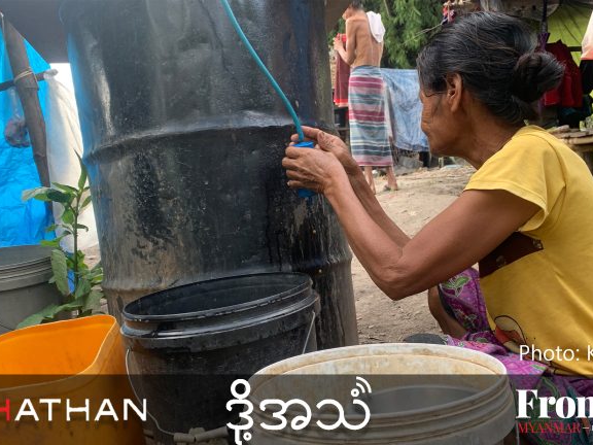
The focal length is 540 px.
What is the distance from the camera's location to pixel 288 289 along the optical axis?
144 cm

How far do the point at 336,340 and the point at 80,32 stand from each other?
1448mm

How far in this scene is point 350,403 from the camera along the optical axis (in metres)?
1.22

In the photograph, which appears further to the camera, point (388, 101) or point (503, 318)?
point (388, 101)

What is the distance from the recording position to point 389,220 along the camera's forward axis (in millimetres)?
1824

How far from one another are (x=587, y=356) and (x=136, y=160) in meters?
1.46

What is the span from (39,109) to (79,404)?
9.16 ft

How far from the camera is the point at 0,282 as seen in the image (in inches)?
102

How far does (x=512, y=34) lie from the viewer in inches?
56.1

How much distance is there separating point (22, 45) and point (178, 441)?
10.8 feet

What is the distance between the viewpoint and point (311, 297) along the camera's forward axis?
1.38 meters

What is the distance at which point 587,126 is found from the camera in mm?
8958

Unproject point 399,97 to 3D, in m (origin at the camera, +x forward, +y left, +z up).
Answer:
(9.21, -1.76, 2.13)

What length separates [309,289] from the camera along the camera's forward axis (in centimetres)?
140

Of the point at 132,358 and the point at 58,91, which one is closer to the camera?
the point at 132,358

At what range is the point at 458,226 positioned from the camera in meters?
1.30

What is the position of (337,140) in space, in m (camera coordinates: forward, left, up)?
(1.73, -0.13, 0.26)

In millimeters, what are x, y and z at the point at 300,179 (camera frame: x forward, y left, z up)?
(1670, -11, 131)

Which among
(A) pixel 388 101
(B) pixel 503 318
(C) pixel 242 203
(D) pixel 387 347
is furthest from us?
(A) pixel 388 101

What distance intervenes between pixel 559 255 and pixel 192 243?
1.09m

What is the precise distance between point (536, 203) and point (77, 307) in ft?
7.27

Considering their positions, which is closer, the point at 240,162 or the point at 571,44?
the point at 240,162

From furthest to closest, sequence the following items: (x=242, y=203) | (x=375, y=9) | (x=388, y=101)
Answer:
(x=375, y=9), (x=388, y=101), (x=242, y=203)
